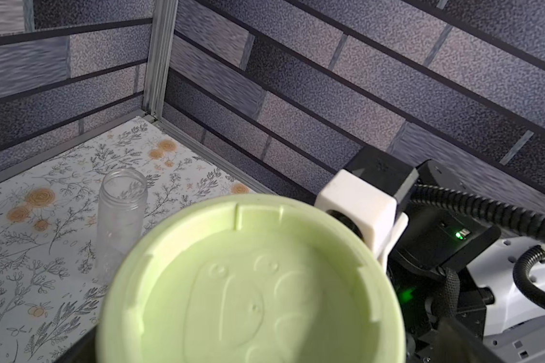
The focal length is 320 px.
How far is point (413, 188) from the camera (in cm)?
15.7
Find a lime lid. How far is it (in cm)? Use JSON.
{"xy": [256, 324], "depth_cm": 8.2}
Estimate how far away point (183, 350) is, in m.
0.08
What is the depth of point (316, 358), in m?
0.08
